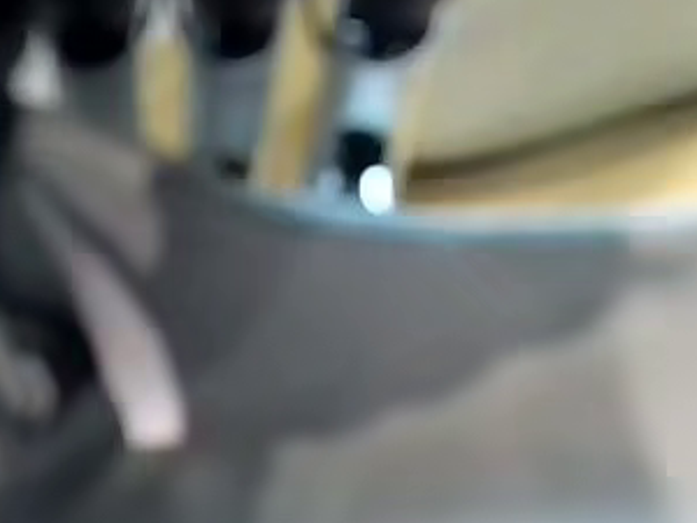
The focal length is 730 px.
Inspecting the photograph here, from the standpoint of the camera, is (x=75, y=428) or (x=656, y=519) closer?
(x=656, y=519)

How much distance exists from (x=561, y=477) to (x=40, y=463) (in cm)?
8.1

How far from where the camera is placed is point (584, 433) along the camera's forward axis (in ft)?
0.34

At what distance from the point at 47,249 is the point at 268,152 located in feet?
0.15

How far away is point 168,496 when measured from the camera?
11.3 centimetres

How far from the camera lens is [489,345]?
0.364 ft

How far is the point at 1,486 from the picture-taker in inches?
4.42

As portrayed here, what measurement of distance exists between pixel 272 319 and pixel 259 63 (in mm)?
40

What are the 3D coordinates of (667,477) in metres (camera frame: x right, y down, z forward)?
(0.038, 0.027, 0.099)

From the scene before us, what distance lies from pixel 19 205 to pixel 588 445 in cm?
8.8

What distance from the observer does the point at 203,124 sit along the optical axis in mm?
126

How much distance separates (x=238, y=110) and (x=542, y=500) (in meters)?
0.07

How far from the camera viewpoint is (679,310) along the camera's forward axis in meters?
0.12

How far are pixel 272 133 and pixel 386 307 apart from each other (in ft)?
0.13

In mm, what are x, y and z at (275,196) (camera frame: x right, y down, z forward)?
(-12, -11, 126)

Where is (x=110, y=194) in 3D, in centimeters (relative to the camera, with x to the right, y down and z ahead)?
(-3.7, -1.1, 11.2)

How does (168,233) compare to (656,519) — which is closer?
(656,519)

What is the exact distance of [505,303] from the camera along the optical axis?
0.11 meters

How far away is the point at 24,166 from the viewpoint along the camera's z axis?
0.335ft

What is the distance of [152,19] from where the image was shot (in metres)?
0.13

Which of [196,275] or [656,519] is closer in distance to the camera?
[656,519]
